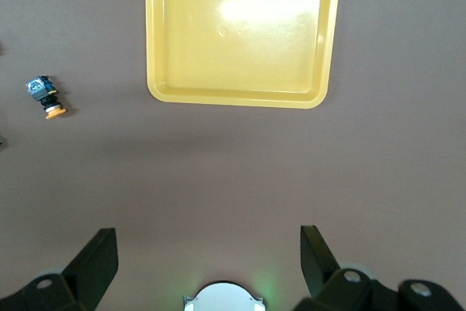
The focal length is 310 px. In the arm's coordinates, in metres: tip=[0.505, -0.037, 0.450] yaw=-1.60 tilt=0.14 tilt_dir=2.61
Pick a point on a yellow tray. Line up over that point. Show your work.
Yellow tray: pixel (236, 97)
Spot straight below the gripper: (237, 95)
Gap right in the image ≈ -0.002 m
Gap up in the image ≈ -0.002 m
Image right, in the arm's axes = (cos(yaw), sin(yaw)) = (cos(-1.60), sin(-1.60)) = (-0.029, -1.000)
Image up, in the arm's axes = (-sin(yaw), cos(yaw)) = (1.000, -0.029)
Move = gap right · image right + gap up · image up = -0.002 · (-0.029, -1.000) + (-0.002) · (1.000, -0.029) = (-0.002, 0.002) m
Goal = tip + move = (0.505, -0.037) + (-0.002, 0.002) = (0.503, -0.035) m
Length of the move = √((-0.002)² + 0.002²) = 0.003 m
Already lined up (within 0.02 m)? 0.003 < 0.02, so yes
